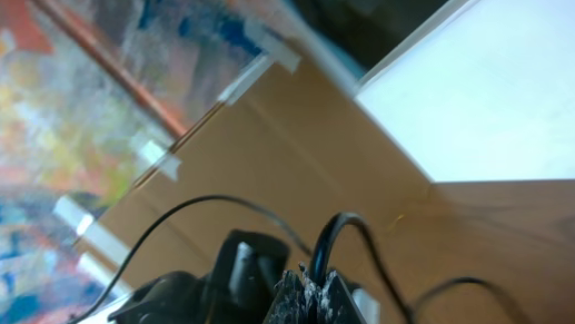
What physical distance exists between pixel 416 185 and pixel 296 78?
0.476 meters

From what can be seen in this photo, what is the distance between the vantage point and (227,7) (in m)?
1.050

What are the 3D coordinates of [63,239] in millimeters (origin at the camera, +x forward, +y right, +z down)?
(943, -572, 200)

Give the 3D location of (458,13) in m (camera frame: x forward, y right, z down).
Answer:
(0.552, 0.267, -0.230)

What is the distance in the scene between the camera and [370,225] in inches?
40.89

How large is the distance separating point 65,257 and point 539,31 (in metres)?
1.103

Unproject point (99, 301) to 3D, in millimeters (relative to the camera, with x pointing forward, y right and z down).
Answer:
(938, -483, 359)

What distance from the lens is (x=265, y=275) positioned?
0.343 m

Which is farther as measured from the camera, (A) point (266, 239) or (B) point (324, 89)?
(B) point (324, 89)

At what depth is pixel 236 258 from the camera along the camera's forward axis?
351 mm

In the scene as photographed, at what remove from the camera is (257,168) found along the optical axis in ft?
3.318

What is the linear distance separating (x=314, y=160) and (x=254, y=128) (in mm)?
192

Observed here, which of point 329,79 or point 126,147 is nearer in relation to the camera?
point 126,147

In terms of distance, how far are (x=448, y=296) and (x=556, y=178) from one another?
0.975 ft

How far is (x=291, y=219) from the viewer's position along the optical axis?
1.011 meters

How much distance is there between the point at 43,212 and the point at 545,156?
1139mm

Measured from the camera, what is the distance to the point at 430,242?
812mm

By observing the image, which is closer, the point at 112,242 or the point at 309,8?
the point at 112,242

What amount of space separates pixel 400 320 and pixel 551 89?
47.5cm

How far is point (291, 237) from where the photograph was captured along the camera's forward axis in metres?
1.007

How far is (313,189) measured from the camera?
102.4 centimetres
